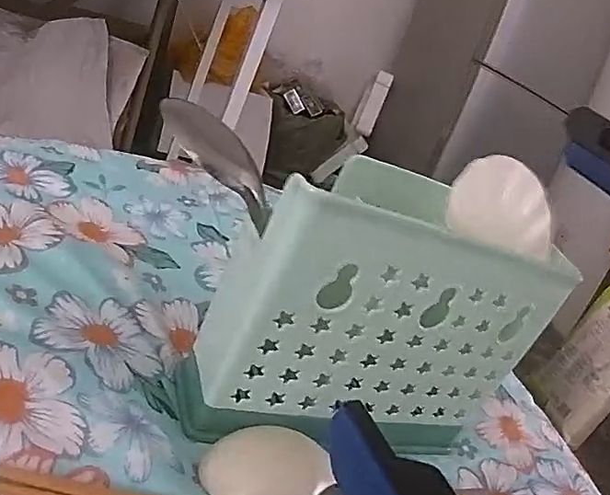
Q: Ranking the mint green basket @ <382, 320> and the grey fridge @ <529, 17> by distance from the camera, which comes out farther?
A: Looks like the grey fridge.
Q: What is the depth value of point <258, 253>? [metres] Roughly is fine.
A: I'd estimate 0.24 meters.
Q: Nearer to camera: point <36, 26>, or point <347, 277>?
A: The nearer one is point <347, 277>.
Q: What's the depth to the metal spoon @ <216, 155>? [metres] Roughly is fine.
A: Depth: 0.25 meters.
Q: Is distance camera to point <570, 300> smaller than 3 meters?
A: Yes.
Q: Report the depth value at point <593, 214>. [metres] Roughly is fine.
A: Close to 2.11 meters.
